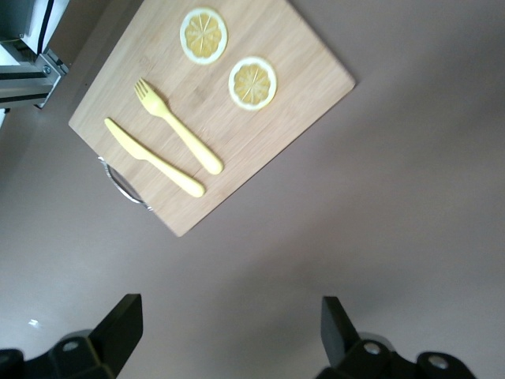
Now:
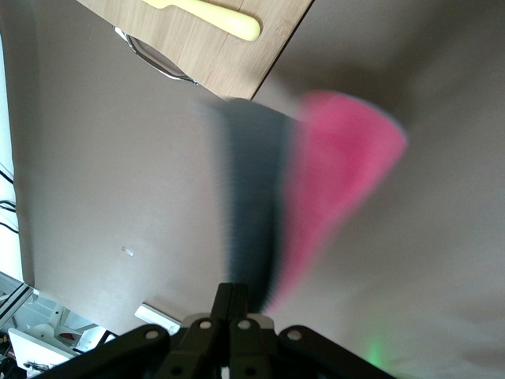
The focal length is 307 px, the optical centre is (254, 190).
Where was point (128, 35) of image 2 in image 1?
[107, 164]
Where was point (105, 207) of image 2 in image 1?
[33, 280]
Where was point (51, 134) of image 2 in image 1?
[7, 208]
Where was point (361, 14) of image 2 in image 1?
[271, 201]
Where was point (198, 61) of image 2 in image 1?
[155, 197]
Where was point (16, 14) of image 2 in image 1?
[22, 124]
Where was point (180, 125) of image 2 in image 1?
[128, 233]
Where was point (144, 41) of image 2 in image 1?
[119, 171]
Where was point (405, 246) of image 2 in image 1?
[290, 367]
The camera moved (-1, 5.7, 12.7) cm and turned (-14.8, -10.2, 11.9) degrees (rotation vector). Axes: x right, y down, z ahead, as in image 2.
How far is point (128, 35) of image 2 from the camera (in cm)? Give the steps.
In image 1: (107, 164)
Lens distortion: small
With the camera's turn undone = (107, 164) rotated by (14.8, 10.2, -11.9) degrees = (155, 111)
Parallax in y = 111 − 35 = 76 px
Pixels from centre = 111 − 190 = -79 px
Depth = (focal length × move down − pixels from centre × move ahead) ÷ parallax = (307 × 5.7 − (-79) × 12.7) ÷ 76 = (1749.9 − (-1003.3)) ÷ 76 = 2753.2 ÷ 76 = 36.2 cm
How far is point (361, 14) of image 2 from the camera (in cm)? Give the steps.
In image 1: (271, 201)
Lens distortion: small
With the camera's turn undone = (271, 201) rotated by (14.8, 10.2, -11.9) degrees = (322, 110)
Parallax in y = 110 − 14 = 96 px
Pixels from centre = 110 − 190 = -80 px
Depth = (focal length × move down − pixels from centre × move ahead) ÷ parallax = (307 × 5.7 − (-80) × 12.7) ÷ 96 = (1749.9 − (-1016)) ÷ 96 = 2765.9 ÷ 96 = 28.8 cm
